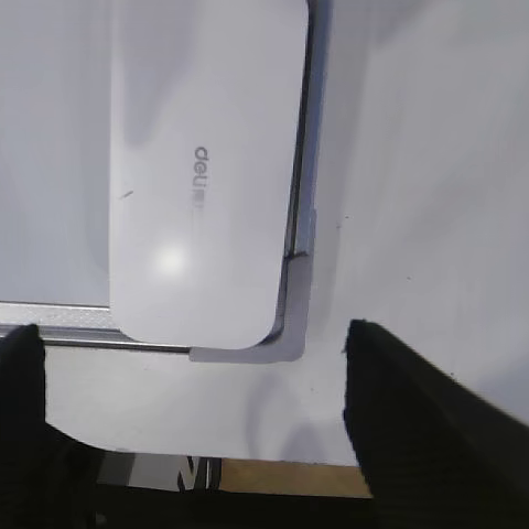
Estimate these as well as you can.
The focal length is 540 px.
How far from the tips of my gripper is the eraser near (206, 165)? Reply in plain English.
About 7.9 cm.

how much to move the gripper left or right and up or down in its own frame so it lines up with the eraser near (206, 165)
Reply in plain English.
The gripper should go 0.6 cm to the right and 2.2 cm up.

